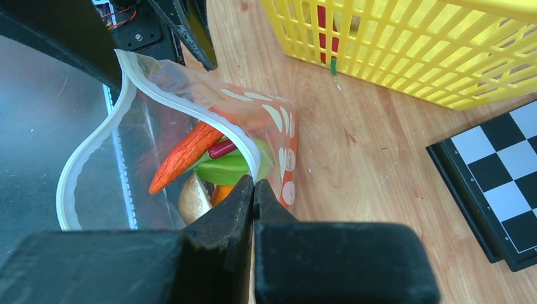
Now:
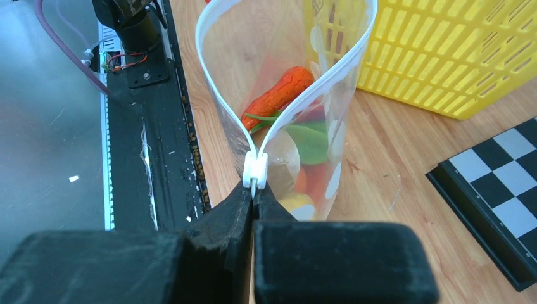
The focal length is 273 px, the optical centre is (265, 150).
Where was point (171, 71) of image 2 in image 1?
[163, 28]
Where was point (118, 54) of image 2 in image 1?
[108, 11]
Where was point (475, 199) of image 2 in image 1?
[467, 182]
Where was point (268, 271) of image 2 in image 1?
on the gripper
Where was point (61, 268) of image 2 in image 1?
on the gripper
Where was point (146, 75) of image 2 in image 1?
[138, 36]
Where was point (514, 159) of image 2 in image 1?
[526, 139]
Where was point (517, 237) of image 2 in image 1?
[500, 221]
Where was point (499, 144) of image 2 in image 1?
[514, 120]
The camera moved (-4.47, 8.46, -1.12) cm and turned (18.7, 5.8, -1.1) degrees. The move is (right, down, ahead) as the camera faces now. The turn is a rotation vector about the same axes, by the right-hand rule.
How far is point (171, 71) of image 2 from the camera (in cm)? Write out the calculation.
Match in image 1: (163, 28)
Lens distortion: small
Without the rotation = (163, 28) rotated by (-18.7, -5.8, 1.1) degrees = (142, 119)
Disparity in y = 119 - 71 = 48 px
Pixels from centre = 119 - 150 = -31 px
Depth = (focal length * move down - pixels from centre * move ahead) / disparity = (273 * 8.46 - (-31) * (-1.12)) / 48 = (2309.58 - 34.72) / 48 = 2274.86 / 48 = 47.4 cm
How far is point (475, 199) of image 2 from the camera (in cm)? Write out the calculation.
Match in image 1: (467, 182)
Lens distortion: small
Without the rotation = (467, 182) rotated by (-18.7, -5.8, 1.1) degrees = (442, 278)
Disparity in y = 278 - 199 = 79 px
Pixels from centre = 278 - 150 = 128 px
Depth = (focal length * move down - pixels from centre * move ahead) / disparity = (273 * 8.46 - 128 * (-1.12)) / 79 = (2309.58 - (-143.36)) / 79 = 2452.94 / 79 = 31.0 cm
